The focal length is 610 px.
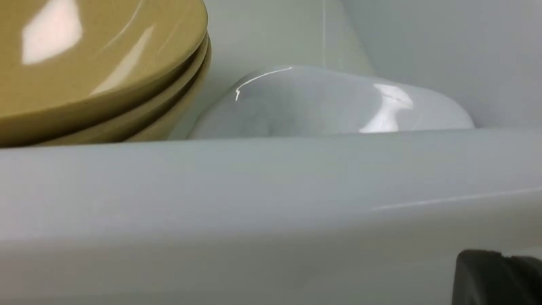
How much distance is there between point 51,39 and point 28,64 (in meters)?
0.018

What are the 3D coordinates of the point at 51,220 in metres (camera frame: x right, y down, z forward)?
(-0.038, 0.012, 0.107)

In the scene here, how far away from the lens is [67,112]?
197mm

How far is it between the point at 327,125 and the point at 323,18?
22.0cm

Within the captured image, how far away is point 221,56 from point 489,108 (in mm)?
231

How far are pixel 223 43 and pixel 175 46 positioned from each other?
206 mm

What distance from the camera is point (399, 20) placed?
1.279 ft

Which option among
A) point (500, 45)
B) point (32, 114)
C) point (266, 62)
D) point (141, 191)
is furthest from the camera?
point (266, 62)

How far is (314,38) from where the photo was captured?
0.480 meters

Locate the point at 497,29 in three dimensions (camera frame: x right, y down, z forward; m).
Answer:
(0.099, -0.054, 0.268)

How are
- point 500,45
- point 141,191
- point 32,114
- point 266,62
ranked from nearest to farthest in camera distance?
point 141,191 < point 32,114 < point 500,45 < point 266,62

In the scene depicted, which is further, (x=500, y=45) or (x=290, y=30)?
(x=290, y=30)

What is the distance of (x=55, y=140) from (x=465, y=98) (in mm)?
194

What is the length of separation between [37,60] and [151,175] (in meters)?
0.243

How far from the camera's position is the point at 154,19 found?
0.310m

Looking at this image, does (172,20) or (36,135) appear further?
(172,20)

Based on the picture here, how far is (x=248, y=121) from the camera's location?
30.7 centimetres

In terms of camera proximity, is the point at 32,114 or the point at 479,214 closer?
the point at 479,214

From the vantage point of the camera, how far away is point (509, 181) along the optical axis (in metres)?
0.121

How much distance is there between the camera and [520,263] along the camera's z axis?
0.358ft

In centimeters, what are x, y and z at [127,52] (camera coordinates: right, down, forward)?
(-7.4, -5.1, 31.3)

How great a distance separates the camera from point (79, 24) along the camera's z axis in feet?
1.091

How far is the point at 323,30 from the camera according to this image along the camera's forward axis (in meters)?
0.491
